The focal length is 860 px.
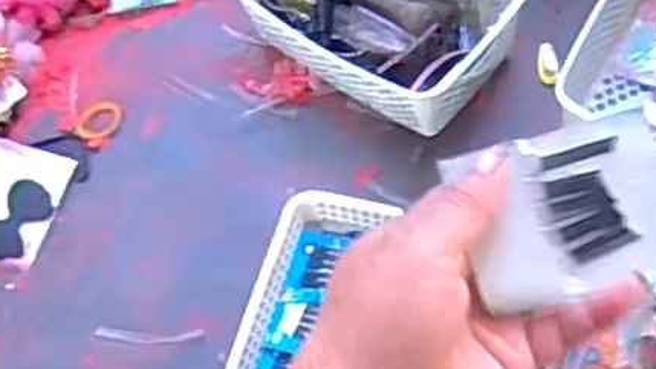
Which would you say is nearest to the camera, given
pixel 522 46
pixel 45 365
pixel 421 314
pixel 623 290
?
pixel 421 314

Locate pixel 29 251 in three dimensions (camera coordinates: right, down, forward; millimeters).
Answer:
(-302, 69, 929)

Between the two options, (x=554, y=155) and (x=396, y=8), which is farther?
(x=396, y=8)

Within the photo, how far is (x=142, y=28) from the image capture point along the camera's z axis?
1.062 meters

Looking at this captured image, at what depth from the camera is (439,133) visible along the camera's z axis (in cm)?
92.9

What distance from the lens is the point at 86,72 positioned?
1.037 meters

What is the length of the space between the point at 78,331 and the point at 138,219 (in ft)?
0.428

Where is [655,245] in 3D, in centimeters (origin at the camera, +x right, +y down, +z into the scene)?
(12.4, 2.3, 31.5)

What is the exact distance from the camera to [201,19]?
104.9cm

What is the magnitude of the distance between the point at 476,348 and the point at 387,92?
1.889 ft

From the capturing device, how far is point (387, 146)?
0.954m

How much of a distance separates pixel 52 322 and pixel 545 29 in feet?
2.013

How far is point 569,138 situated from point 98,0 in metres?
0.859

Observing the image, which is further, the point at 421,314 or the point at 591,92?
the point at 591,92

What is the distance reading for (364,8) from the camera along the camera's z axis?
37.74 inches

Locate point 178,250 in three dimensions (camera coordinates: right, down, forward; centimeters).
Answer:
(-15.5, 6.9, 93.4)

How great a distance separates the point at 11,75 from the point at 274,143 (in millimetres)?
300

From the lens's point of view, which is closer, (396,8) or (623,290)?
(623,290)

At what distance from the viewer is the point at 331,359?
27.9 centimetres

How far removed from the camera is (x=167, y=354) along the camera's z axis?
0.843 metres

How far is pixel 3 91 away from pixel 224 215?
281 mm

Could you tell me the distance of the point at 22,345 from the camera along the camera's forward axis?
889mm

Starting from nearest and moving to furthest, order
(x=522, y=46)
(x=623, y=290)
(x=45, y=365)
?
(x=623, y=290) → (x=45, y=365) → (x=522, y=46)
